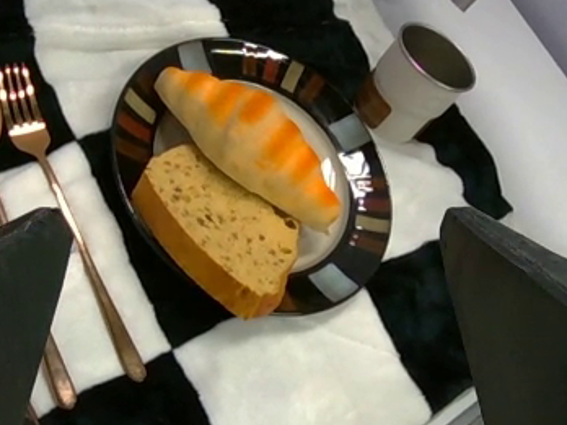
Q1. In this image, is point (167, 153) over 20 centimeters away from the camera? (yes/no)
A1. yes

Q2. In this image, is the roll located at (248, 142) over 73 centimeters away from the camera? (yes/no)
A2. no

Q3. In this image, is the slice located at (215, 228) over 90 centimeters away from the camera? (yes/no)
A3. no

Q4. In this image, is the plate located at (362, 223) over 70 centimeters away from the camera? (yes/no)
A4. no

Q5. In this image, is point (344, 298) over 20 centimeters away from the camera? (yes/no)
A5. yes

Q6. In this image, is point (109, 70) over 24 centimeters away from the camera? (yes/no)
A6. yes

